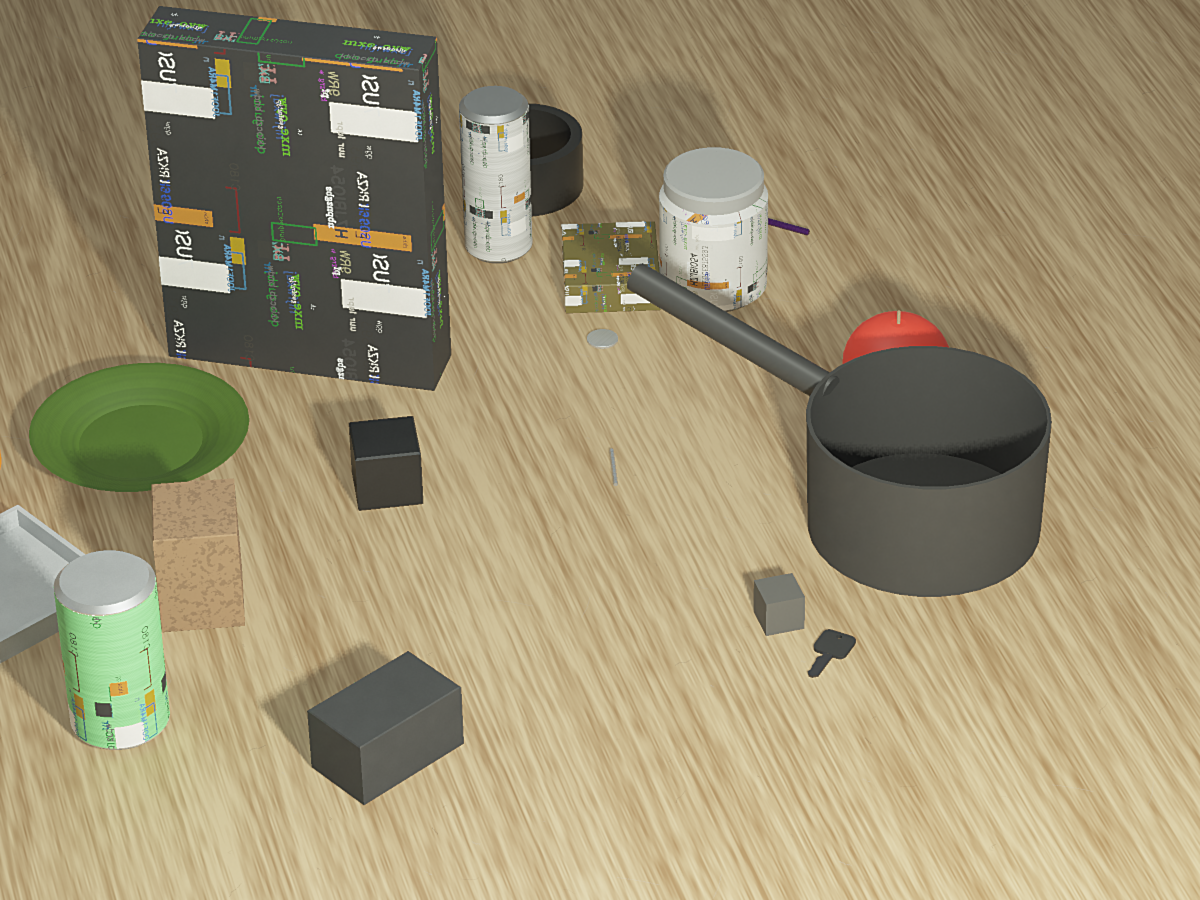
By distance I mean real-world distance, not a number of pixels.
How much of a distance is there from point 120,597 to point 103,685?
0.066m

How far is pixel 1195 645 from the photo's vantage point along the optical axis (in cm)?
263.0

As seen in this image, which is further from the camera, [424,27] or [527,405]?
[424,27]

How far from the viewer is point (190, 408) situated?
9.376 ft

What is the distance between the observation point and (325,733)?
2.507m

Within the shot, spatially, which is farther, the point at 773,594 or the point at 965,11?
the point at 965,11

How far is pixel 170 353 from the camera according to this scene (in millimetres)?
2920

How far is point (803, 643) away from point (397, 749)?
0.305 meters

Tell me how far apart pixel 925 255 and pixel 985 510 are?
0.426m

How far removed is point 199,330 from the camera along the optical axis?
114.17 inches

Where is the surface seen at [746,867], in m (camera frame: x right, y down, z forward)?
(0.093, 0.265, 2.458)

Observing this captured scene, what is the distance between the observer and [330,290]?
9.346ft

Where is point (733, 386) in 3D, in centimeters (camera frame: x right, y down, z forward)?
(9.9, -4.7, 288.1)

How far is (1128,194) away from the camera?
308.5 cm

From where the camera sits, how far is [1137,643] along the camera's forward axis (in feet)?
8.636

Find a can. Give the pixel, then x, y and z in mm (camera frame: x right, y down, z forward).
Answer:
(112,649), at (-315, 129, 2503)

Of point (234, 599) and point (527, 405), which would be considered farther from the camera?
point (527, 405)

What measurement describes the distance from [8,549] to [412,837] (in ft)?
1.389
